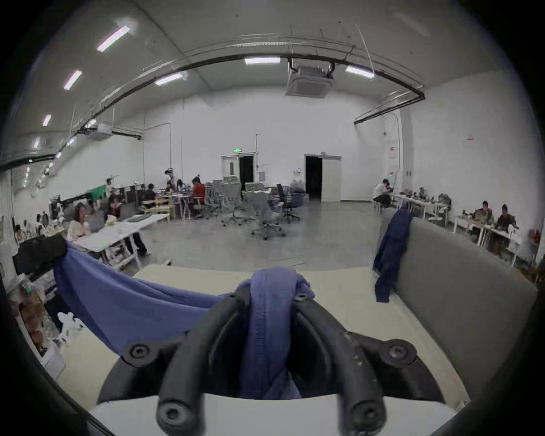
The spot at 194,162 sits 650 centimetres from the camera.
The scene depth at the spot at 176,157 is 639 centimetres.
The depth of the spot at 205,181 is 676 centimetres.
In this image, the depth of the spot at 243,267 is roughly 214 centimetres.
The real-world distance between the spot at 243,267 and the spot at 205,181 is approximately 579 centimetres.
